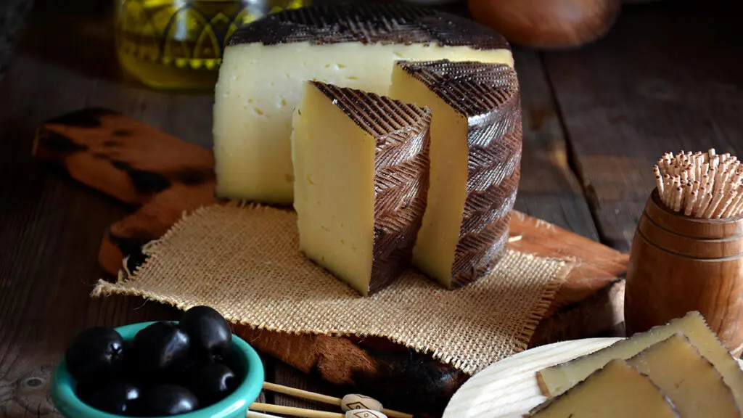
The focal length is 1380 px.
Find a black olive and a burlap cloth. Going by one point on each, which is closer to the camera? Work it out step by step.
Black olive: at (157, 351), depth ≈ 51.9 cm
Burlap cloth: at (323, 304), depth ≈ 64.4 cm
Comparison: 51.9 < 64.4
Closer to the camera: black olive
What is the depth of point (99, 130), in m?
0.801
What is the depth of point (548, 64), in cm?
95.2
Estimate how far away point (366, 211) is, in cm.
63.6
